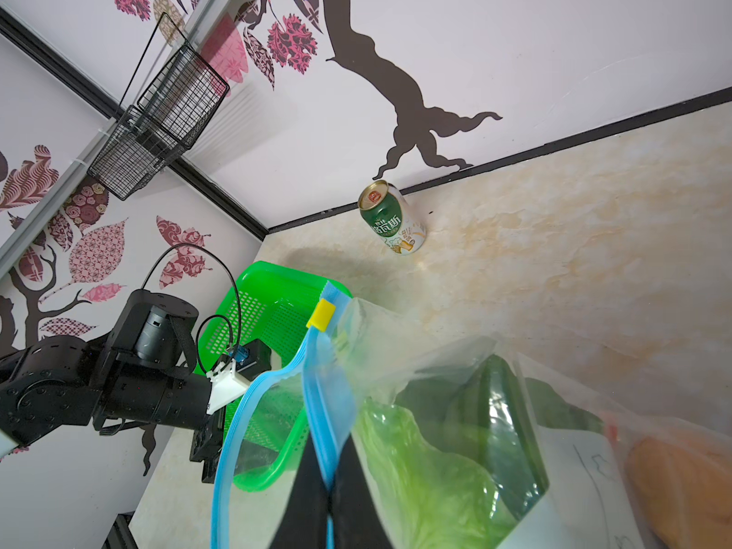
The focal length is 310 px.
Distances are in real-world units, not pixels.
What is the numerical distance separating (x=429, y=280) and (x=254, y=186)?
55.5cm

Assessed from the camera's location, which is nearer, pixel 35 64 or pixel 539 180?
pixel 539 180

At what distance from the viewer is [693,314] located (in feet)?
0.980

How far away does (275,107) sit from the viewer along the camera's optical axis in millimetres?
575

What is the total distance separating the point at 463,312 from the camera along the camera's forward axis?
0.416 meters

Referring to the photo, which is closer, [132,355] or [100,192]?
[132,355]

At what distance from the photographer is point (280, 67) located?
0.503 m

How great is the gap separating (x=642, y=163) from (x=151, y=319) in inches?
21.97

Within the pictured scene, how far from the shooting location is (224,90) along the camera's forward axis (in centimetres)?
48.7

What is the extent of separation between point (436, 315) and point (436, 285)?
0.148ft

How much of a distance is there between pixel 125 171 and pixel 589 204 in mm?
862

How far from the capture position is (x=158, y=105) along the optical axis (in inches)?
22.79

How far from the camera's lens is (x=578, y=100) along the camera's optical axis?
17.54 inches

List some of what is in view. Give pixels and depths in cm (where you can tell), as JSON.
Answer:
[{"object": "zip-top bag", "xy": [424, 361]}, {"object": "white card", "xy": [577, 476]}, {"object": "green drink can", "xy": [394, 219], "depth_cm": 45.8}]

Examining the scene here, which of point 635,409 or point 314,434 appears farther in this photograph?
point 635,409

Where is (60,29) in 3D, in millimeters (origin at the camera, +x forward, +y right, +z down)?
(514, -600, -450)

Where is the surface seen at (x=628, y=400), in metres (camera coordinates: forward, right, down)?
(0.294, 0.217, 0.098)

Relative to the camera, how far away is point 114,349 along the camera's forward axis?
278 millimetres
